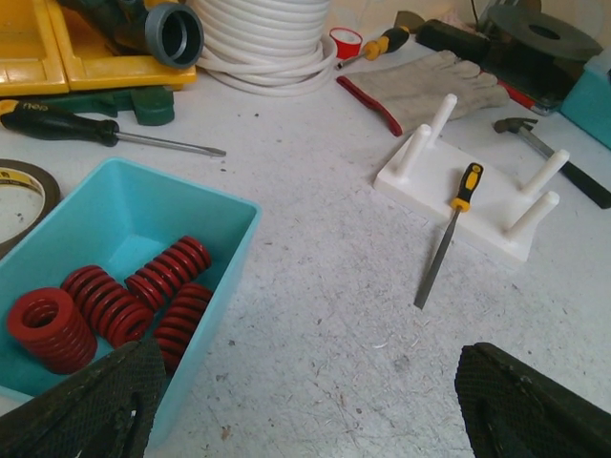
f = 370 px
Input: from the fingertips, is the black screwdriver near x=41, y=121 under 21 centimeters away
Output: no
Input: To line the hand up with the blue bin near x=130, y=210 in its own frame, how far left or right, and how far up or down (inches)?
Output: Move the gripper 5.3 inches left and 1.2 inches down.
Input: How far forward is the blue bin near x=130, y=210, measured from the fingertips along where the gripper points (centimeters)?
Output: 17.7 centimeters from the fingertips.
